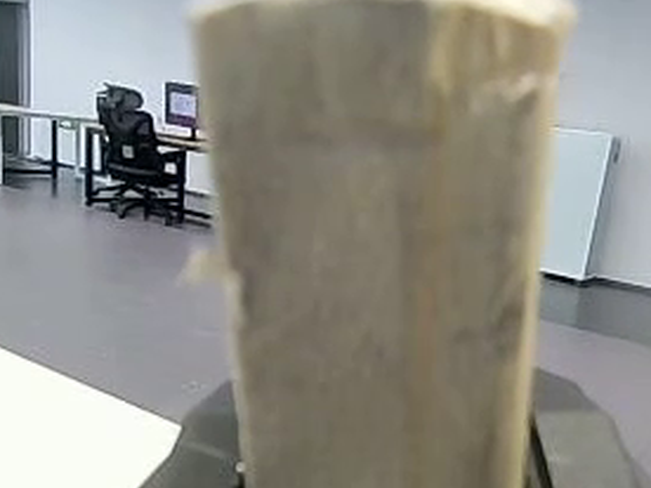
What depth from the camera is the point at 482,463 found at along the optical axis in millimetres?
58

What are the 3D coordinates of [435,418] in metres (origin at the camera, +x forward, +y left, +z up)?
(0.057, -0.009, -0.014)

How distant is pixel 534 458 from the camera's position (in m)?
0.066

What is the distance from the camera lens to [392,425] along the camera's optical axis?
0.187 ft

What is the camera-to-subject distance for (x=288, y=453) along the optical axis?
0.059m

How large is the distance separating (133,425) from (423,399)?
550mm

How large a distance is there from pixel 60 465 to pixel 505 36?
20.20 inches

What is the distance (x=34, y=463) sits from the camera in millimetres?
494

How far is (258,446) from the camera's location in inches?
2.37

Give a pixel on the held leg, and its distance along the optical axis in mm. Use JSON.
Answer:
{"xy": [378, 406], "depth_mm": 57}

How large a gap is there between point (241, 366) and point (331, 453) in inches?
0.41

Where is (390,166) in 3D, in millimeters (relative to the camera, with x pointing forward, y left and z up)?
(51, -5, 5)

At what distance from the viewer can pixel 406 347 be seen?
0.055 m

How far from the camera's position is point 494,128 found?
5.2cm
